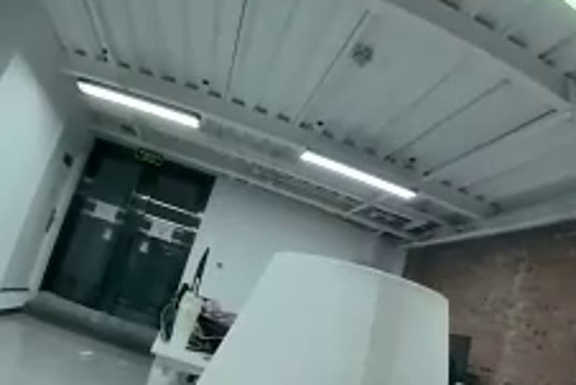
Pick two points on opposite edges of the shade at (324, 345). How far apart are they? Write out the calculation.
Real size ≈ 14.2 cm
Endpoints: (228, 336), (446, 357)
Size in pixels = √((446 - 228)² + (357 - 336)²) = 219 px
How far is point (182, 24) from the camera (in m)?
2.594
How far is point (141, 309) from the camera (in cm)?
422.6
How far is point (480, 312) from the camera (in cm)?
340.9
